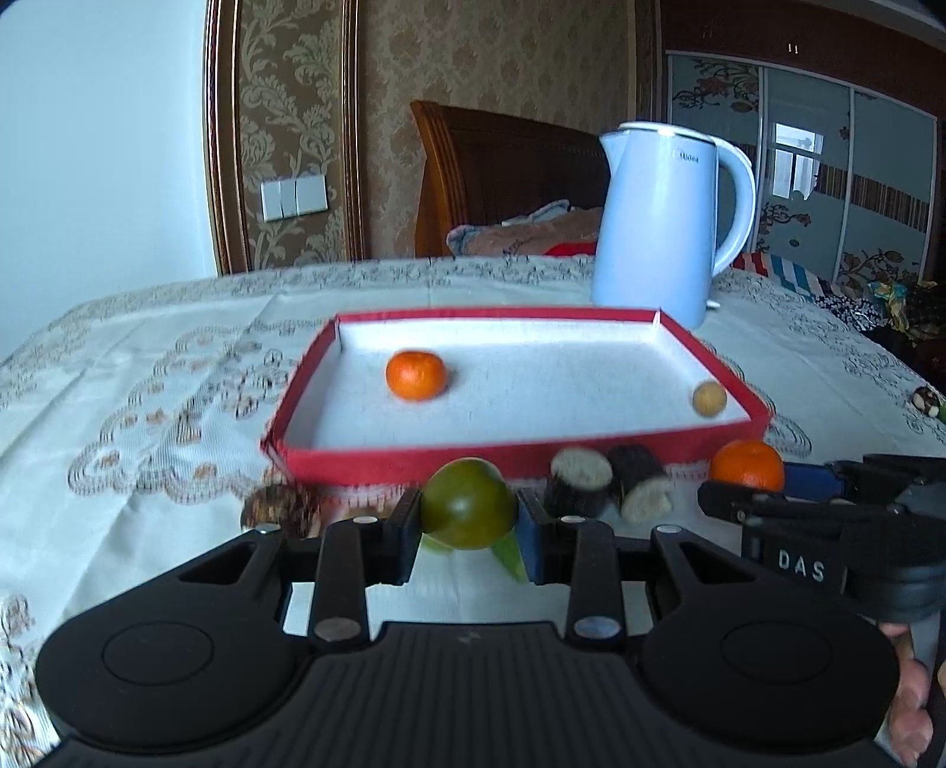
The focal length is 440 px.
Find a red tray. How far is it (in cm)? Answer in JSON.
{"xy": [414, 462], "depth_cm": 23.1}
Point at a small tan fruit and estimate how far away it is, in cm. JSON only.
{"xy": [708, 399], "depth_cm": 29.4}
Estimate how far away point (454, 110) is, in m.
1.188
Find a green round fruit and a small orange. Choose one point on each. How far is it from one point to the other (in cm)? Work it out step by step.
Green round fruit: at (467, 504), depth ≈ 13.7 cm
Small orange: at (415, 375), depth ≈ 30.7 cm
Gap across the image ≈ 6.0 cm
Depth gap = 30.7 - 13.7 = 17.0 cm
Straight-line distance = sqrt(gap across the image^2 + depth gap^2) = sqrt(6.0^2 + 17.0^2) = 18.0 cm
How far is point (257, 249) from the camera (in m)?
0.900
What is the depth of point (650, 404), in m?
0.322
